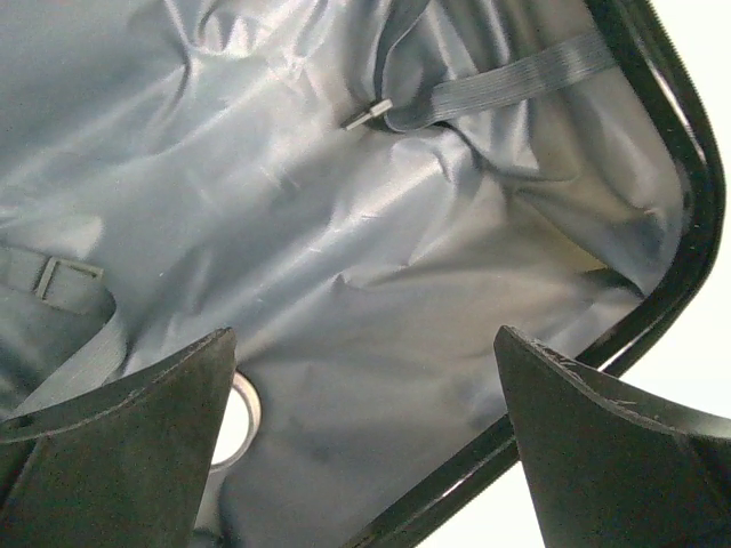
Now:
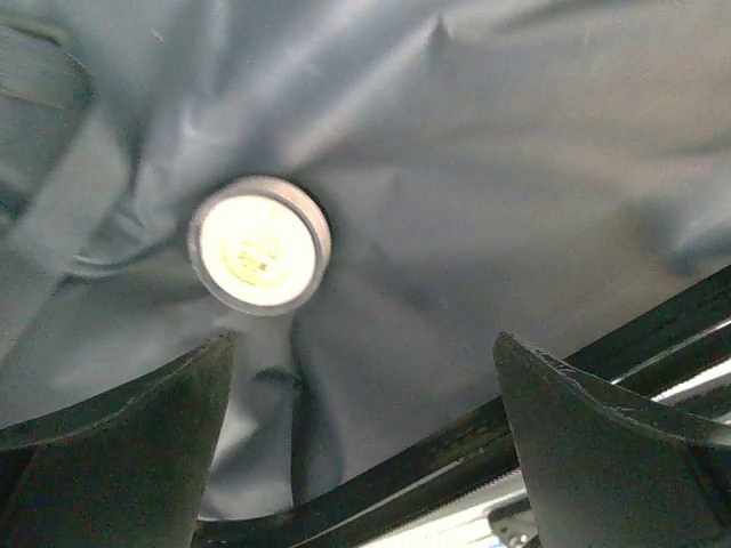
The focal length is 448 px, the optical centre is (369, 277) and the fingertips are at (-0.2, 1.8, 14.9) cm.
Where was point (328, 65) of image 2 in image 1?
[269, 299]
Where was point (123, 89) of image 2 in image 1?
[132, 304]
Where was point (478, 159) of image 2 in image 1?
[360, 358]
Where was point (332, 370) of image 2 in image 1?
[252, 519]
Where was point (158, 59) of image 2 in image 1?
[159, 288]
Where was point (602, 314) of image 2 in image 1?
[437, 454]
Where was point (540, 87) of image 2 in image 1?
[397, 316]
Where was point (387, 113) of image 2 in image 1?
[304, 327]
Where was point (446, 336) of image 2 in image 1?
[338, 482]
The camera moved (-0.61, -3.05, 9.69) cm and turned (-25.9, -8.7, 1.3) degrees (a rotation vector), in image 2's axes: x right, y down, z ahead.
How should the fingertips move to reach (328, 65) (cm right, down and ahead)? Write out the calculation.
In image 1: (269, 299)
Lens distortion: small, but there's too little parallax to triangulate reliably
Depth ≈ 18.1 cm
Right of the camera = (x - centre x) × depth / focal length = (328 - 369) × 18.1 / 448 = -1.7 cm
Down from the camera = (y - centre y) × depth / focal length = (65 - 277) × 18.1 / 448 = -8.6 cm
From the fingertips = (right, down, depth) - fingertips = (-1.7, -8.6, 18.1) - (-0.2, 1.8, 14.9) = (-1.5, -10.4, 3.2) cm
Between the fingers? no
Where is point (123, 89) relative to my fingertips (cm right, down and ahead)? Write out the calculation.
In image 1: (132, 304)
Lens distortion: small
With the camera's turn undone = (132, 304) rotated by (25.9, 8.7, -1.3) degrees = (199, 102)
Parallax in x = 199 - 123 = 76 px
Pixels from centre = 199 - 369 = -170 px
Depth = (focal length × move right - pixels from centre × move ahead) / parallax = (448 × (-0.61) - (-170) × 9.69) / 76 = (-273.28 - (-1647.3)) / 76 = 1374.02 / 76 = 18.1 cm
Right of the camera = (x - centre x) × depth / focal length = (123 - 369) × 18.1 / 448 = -9.9 cm
Down from the camera = (y - centre y) × depth / focal length = (89 - 277) × 18.1 / 448 = -7.6 cm
From the fingertips = (right, down, depth) - fingertips = (-9.9, -7.6, 18.1) - (-0.2, 1.8, 14.9) = (-9.7, -9.4, 3.2) cm
Between the fingers? no
